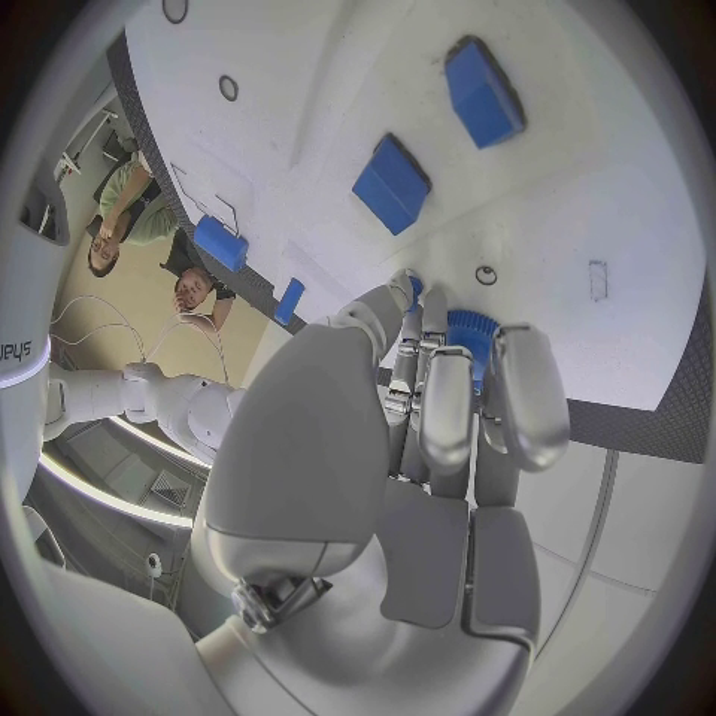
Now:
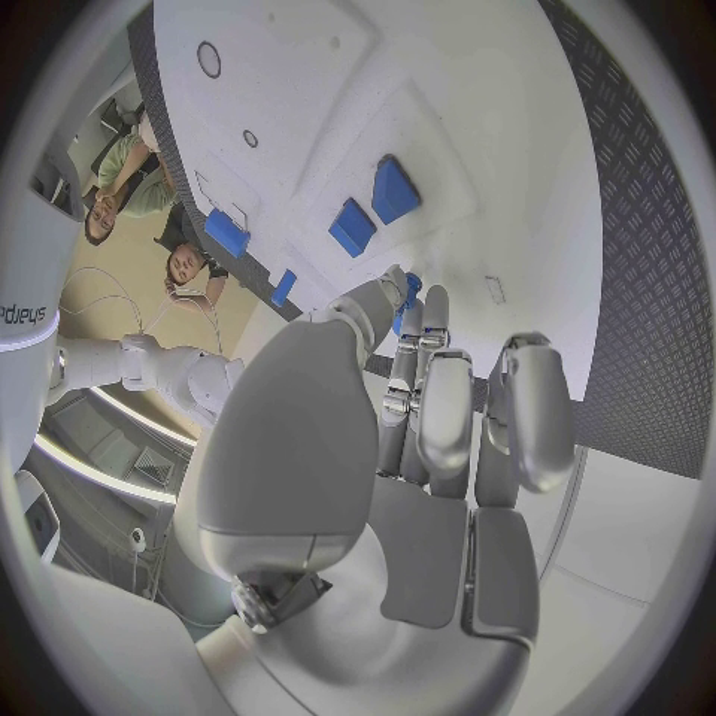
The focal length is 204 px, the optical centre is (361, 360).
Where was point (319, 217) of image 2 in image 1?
[334, 185]
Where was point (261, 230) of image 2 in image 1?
[257, 231]
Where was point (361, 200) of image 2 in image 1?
[409, 132]
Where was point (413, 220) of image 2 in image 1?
[502, 158]
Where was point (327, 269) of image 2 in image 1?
[343, 270]
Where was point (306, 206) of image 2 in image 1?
[312, 177]
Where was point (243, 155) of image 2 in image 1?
[223, 120]
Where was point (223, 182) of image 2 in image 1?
[202, 170]
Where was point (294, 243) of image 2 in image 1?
[299, 241]
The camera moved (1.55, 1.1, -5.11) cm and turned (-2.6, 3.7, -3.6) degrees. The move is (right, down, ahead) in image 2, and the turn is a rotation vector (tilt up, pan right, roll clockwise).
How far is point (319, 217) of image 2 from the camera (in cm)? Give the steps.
In image 1: (334, 185)
Lens distortion: too large to triangulate
Estimated depth: about 13.0 cm
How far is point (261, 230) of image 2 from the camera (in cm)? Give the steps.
In image 1: (257, 231)
Lens distortion: too large to triangulate
Estimated depth: about 20.6 cm
